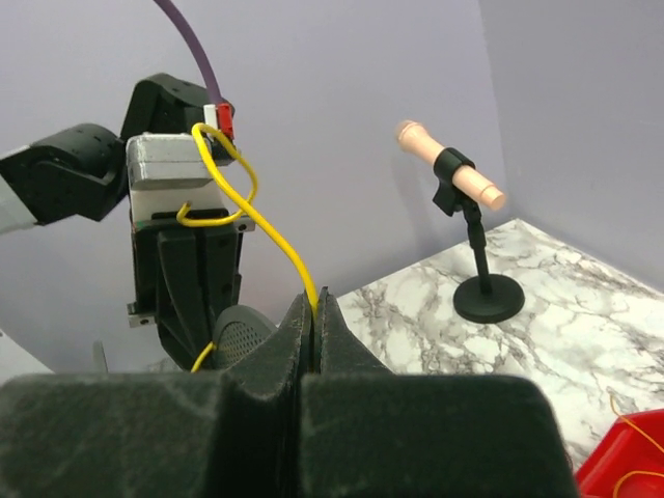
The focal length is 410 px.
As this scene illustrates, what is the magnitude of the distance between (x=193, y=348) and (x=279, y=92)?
1.682 feet

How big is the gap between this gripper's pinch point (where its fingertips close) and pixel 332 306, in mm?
19

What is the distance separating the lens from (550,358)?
1.769 ft

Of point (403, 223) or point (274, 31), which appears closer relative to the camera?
point (274, 31)

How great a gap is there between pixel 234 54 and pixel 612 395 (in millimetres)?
692

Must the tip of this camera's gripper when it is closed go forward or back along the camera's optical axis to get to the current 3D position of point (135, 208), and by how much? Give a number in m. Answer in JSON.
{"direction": "forward", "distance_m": 0.097}

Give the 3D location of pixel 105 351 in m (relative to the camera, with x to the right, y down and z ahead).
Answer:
(-0.445, 0.194, 0.782)

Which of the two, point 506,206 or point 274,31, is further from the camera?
point 506,206

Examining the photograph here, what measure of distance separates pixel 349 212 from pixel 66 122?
1.580 feet

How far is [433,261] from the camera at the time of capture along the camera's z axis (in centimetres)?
80.9

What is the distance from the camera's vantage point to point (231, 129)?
0.245 meters

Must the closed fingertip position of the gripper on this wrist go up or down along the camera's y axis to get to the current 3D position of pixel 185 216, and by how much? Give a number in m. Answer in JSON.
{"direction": "up", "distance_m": 0.042}

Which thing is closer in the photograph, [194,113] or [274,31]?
[194,113]

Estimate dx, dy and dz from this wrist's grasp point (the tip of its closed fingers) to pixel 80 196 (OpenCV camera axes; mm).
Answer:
(-186, -61, 155)

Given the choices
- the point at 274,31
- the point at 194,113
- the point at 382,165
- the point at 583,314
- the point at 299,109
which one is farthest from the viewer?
the point at 382,165

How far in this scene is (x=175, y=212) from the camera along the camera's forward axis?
0.258 metres

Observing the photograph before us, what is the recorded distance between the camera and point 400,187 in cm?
78.6

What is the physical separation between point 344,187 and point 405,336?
0.291 m

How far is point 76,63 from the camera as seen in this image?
23.21 inches

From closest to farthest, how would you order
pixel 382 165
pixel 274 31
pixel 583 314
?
pixel 583 314 < pixel 274 31 < pixel 382 165

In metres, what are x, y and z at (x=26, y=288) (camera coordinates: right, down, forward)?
(-0.533, 0.065, 0.696)

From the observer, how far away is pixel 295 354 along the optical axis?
9.1 centimetres

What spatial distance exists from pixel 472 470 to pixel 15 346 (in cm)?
56.8

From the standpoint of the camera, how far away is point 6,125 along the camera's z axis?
1.962 feet

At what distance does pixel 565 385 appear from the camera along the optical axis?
1.638 feet

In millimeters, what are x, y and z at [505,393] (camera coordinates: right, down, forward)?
(14, 12, 33)

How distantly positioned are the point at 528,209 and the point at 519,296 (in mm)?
250
